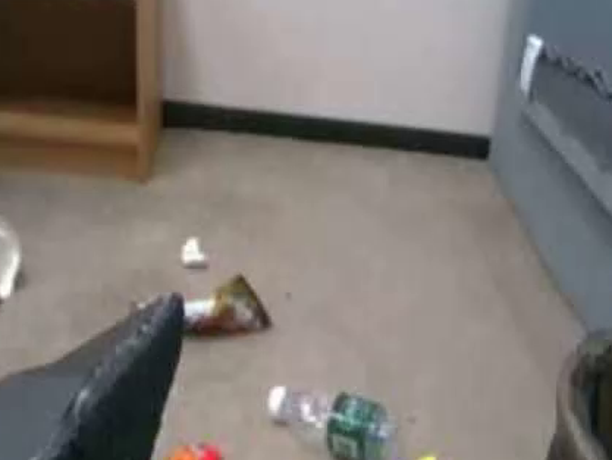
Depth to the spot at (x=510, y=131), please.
161.6 cm
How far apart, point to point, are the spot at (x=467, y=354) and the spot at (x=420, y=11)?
81.5 cm
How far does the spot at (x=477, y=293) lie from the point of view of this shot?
123.0 cm
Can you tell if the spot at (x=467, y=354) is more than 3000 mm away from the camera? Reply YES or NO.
NO
